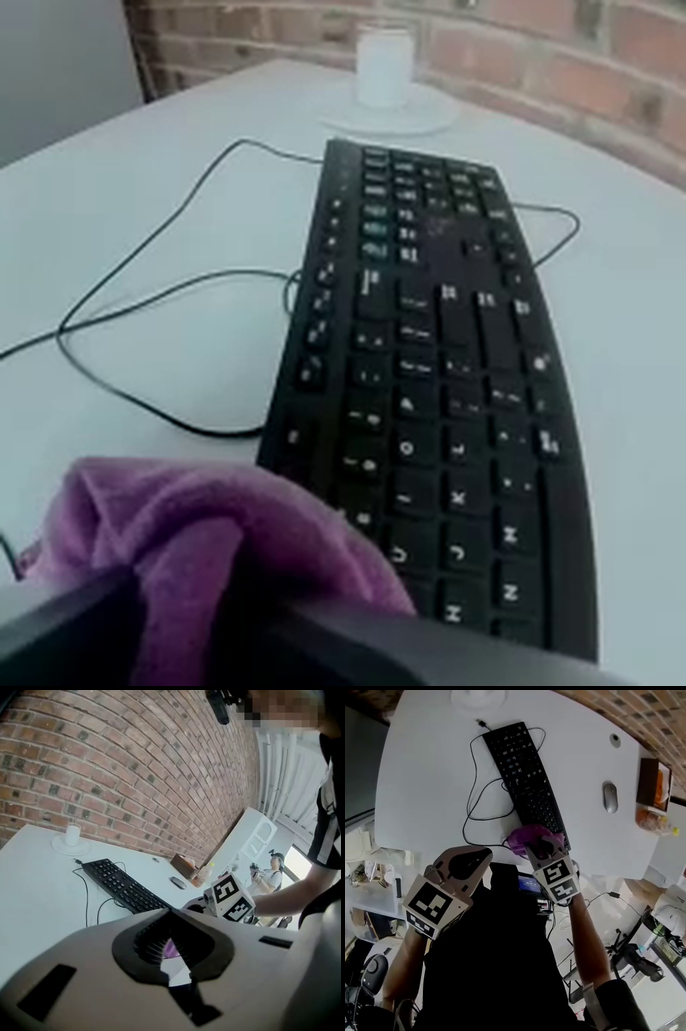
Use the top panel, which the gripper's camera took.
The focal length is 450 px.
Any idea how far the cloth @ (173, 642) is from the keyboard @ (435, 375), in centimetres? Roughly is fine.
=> About 14 cm.
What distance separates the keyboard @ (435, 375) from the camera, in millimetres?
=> About 191 mm.
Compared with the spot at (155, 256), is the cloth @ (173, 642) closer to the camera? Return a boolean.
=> True
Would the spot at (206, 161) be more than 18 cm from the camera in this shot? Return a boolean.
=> True
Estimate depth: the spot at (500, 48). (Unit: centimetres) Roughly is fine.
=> About 43 cm.
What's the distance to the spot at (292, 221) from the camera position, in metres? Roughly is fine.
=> About 0.30 m.
